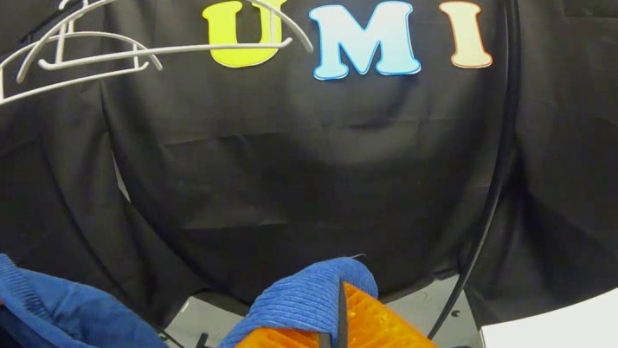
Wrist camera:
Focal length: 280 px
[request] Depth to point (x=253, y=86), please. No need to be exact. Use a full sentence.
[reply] Along the camera's viewing axis, point (x=253, y=86) is 34 inches out.
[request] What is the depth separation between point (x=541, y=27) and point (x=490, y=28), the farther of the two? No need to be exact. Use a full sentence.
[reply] The offset in depth of point (x=490, y=28) relative to point (x=541, y=27) is 6 inches.
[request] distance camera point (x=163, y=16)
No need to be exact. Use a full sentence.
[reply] Point (x=163, y=16) is at a depth of 32 inches.
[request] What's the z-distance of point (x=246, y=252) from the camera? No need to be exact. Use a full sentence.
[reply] The scene depth at point (x=246, y=252) is 38 inches.
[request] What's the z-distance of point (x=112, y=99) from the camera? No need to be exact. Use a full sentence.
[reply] In camera coordinates, point (x=112, y=99) has a depth of 34 inches.
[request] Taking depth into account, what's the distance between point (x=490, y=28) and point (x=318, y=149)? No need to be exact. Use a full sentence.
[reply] Measured point to point, point (x=490, y=28) and point (x=318, y=149) are 33 inches apart.
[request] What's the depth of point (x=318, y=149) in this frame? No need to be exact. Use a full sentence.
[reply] Point (x=318, y=149) has a depth from the camera of 34 inches.
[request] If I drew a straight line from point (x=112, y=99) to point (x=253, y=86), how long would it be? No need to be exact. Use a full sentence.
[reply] A string stretched from point (x=112, y=99) to point (x=253, y=86) would measure 24 inches.
